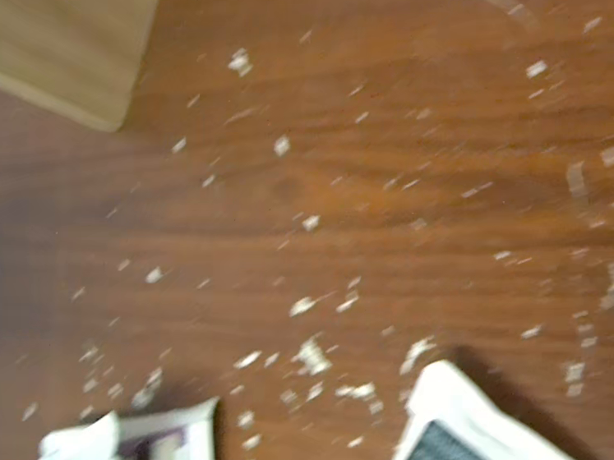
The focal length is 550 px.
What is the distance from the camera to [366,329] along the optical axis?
9.83 inches

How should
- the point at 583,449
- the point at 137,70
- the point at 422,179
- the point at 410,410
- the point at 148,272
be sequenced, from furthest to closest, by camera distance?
the point at 137,70 > the point at 148,272 > the point at 422,179 > the point at 410,410 > the point at 583,449

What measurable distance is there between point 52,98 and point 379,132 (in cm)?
19.9

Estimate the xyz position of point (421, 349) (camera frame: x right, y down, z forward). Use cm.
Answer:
(4.8, 4.7, 23.0)

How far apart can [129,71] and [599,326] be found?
33.5 cm

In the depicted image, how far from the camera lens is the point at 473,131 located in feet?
0.82

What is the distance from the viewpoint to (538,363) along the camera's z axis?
0.20 metres

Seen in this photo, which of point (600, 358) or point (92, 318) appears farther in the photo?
point (92, 318)

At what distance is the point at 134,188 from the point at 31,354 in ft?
0.33

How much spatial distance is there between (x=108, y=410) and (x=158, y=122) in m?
0.16

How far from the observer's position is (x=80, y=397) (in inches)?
13.34

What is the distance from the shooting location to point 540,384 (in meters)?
0.20

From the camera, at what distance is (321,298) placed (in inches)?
10.59

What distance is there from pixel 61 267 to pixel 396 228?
8.70 inches

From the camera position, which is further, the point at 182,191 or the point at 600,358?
the point at 182,191

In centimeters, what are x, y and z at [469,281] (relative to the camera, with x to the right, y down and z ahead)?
(6.9, 2.0, 22.7)

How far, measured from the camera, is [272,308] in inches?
11.18

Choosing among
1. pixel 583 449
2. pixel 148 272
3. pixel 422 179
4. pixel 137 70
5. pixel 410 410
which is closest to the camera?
pixel 583 449

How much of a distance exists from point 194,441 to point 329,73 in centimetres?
18.5

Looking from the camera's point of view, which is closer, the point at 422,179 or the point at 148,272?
the point at 422,179

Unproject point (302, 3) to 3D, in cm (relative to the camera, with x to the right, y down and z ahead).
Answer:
(0.1, -12.5, 35.1)

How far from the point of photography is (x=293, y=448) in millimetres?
252

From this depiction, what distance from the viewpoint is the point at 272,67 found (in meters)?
0.34
